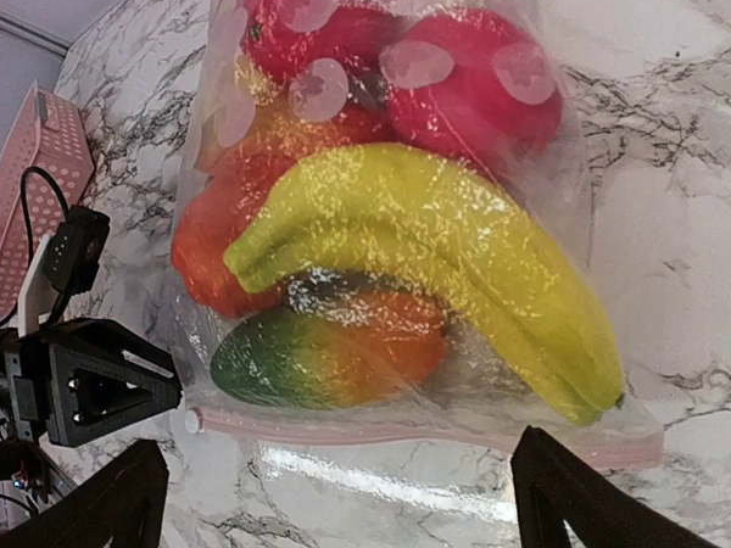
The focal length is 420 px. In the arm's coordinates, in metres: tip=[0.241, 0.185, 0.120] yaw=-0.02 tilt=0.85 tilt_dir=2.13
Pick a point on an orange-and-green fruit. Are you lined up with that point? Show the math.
Orange-and-green fruit: pixel (358, 352)
Going straight down, the gripper lands at: (461, 400)
Offset right in the image: about -0.022 m
Offset up in the image: about 0.027 m
Image right, in the arm's axes = (cos(yaw), sin(yaw)) = (cos(-0.02), sin(-0.02)) = (1.000, -0.020)
Image up, in the arm's axes = (-sin(yaw), cos(yaw)) = (0.020, 1.000)
Move = offset right * image right + offset up * image up = -0.022 * (1.000, -0.020) + 0.027 * (0.020, 1.000) = (-0.021, 0.027) m
Goal = tip + move = (0.241, 0.185) + (-0.021, 0.027) = (0.220, 0.212) m
Distance to move = sqrt((-0.021)^2 + 0.027^2) = 0.034 m
Lined up (within 0.02 m)? 0.034 >= 0.02, so no
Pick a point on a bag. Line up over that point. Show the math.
Bag: pixel (383, 230)
Going straight down, the gripper lands at: (461, 400)
Offset right in the image: about -0.005 m
Offset up in the image: about 0.068 m
Image right, in the arm's axes = (cos(yaw), sin(yaw)) = (cos(-0.02), sin(-0.02)) = (1.000, -0.020)
Image up, in the arm's axes = (-sin(yaw), cos(yaw)) = (0.020, 1.000)
Move = offset right * image right + offset up * image up = -0.005 * (1.000, -0.020) + 0.068 * (0.020, 1.000) = (-0.004, 0.068) m
Goal = tip + move = (0.241, 0.185) + (-0.004, 0.068) = (0.237, 0.253) m
Distance to move = sqrt((-0.004)^2 + 0.068^2) = 0.068 m
Lined up already (within 0.02 m)? 0.068 >= 0.02, so no
